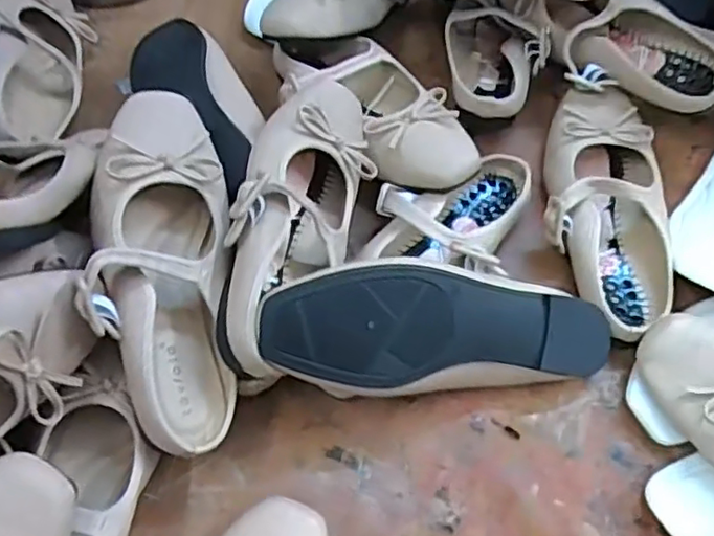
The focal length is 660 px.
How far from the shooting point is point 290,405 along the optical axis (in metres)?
0.455

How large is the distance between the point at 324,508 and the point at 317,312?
0.432 feet

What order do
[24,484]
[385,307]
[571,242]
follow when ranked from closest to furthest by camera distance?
1. [24,484]
2. [385,307]
3. [571,242]

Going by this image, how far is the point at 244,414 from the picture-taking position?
17.73 inches

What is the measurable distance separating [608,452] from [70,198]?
0.391 meters

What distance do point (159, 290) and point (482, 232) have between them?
235 mm

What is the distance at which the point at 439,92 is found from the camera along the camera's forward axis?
53.6 centimetres

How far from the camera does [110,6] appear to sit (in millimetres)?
676

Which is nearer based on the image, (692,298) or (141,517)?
(141,517)

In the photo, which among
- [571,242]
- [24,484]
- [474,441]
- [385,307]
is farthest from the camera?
[571,242]

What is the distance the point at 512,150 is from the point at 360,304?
27.1 cm

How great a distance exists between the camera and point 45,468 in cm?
34.8

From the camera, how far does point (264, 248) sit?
40.9cm

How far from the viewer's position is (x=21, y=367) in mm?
363

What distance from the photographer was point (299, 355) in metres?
0.391

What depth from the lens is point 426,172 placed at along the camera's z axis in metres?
0.505

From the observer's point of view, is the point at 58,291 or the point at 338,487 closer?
the point at 58,291

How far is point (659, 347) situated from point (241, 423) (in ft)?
0.958

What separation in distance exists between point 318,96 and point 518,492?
0.311 m

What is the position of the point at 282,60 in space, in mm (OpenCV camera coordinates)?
(-68, -190, 599)

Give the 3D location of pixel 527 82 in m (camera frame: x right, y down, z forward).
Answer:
(0.149, -0.163, 0.575)

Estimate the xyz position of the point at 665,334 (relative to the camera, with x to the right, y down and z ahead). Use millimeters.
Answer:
(213, 46, 453)

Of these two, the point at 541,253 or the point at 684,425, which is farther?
the point at 541,253
